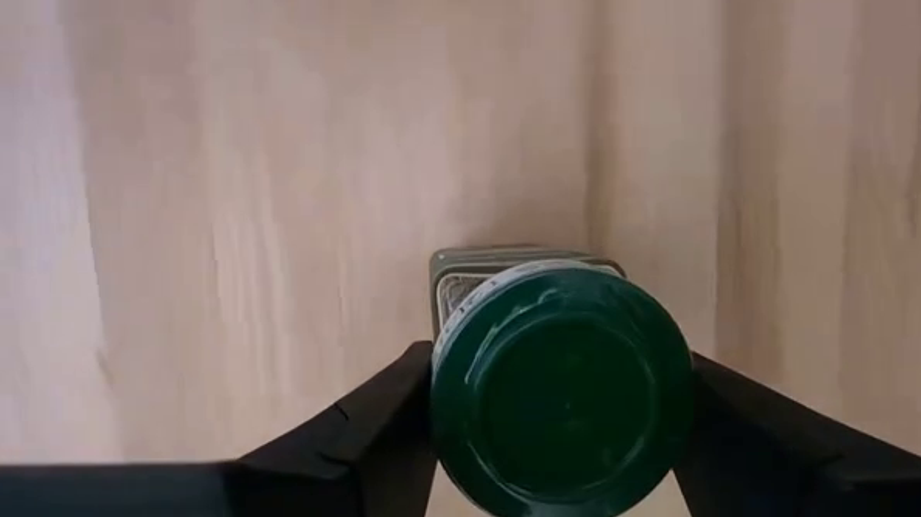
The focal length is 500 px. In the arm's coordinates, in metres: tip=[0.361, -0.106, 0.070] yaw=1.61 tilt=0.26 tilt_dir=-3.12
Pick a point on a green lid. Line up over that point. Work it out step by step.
Green lid: at (561, 410)
Where the gripper would land: (545, 371)
Error right in the image ~ -0.001 m
Error up in the image ~ 0.001 m
Image right, in the arm's axes = (cos(yaw), sin(yaw)) = (cos(1.61), sin(1.61)) = (-0.039, 0.999)
Image up, in the arm's axes = (-sin(yaw), cos(yaw)) = (-0.999, -0.039)
Move = error right * image right + error up * image up = -0.001 * (-0.039, 0.999) + 0.001 * (-0.999, -0.039) = (-0.001, -0.001) m
New position = tip + move = (0.361, -0.106) + (-0.001, -0.001) = (0.360, -0.107) m
Length of the move = sqrt((-0.001)**2 + (-0.001)**2) = 0.001 m
Lined up to begin with (within 0.02 m)? 0.001 < 0.02, so yes
